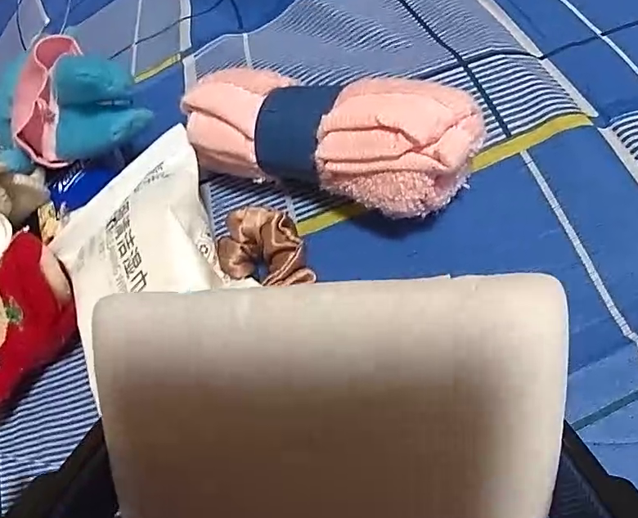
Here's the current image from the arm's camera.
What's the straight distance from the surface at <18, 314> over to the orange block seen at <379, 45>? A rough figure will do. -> Can't see any orange block
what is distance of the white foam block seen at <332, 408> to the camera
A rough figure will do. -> Roughly 0.09 metres
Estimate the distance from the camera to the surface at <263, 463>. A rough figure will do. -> Roughly 0.09 metres
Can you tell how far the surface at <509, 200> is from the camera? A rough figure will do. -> Roughly 0.17 metres
